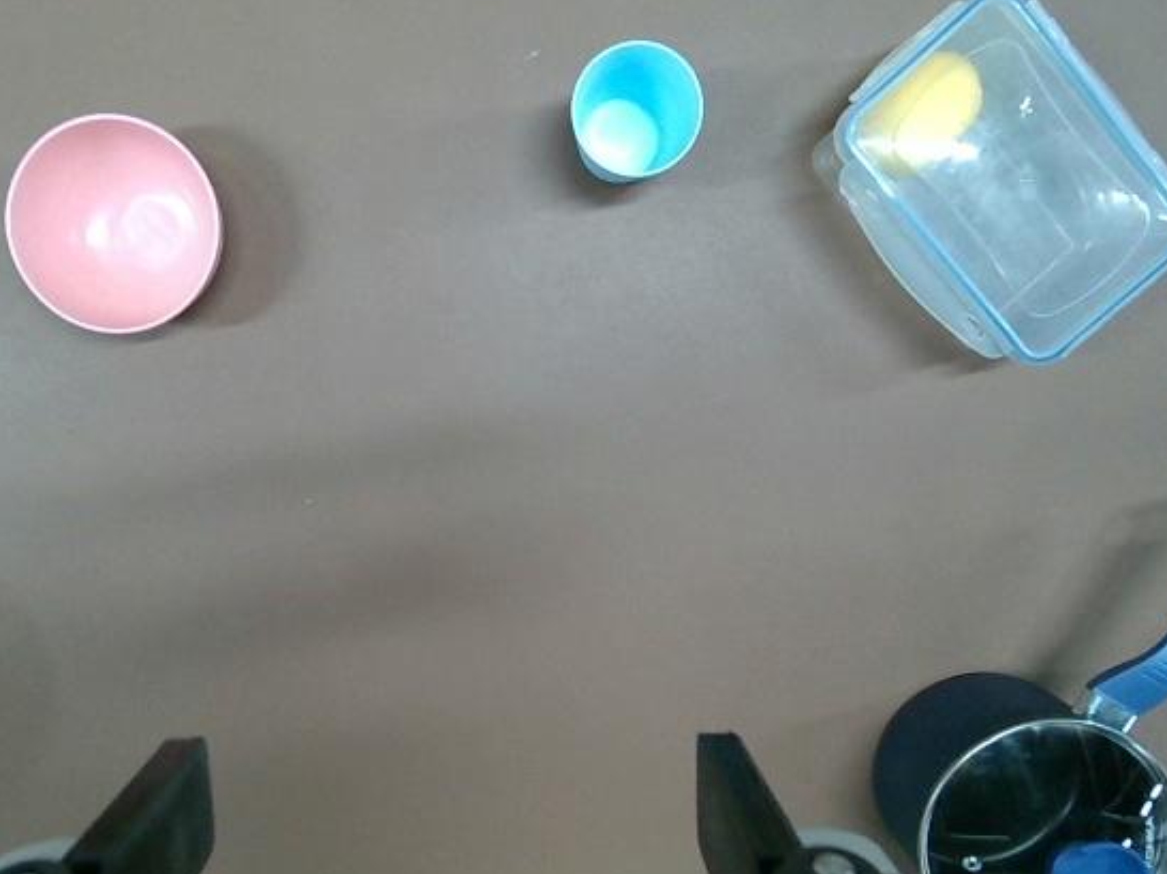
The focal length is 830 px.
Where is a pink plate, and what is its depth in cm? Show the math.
Pixel: (114, 216)
Endpoints: (39, 297), (185, 150)
Apparent span = sqrt((185 - 39)^2 + (297 - 150)^2) = 207 px
Actual span ≈ 13.6 cm
Depth = focal length * actual span / apparent span = 830 * 13.6 / 207 = 54.5 cm
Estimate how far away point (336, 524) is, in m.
0.597
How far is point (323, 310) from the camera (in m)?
0.577
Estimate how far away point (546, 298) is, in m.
0.574
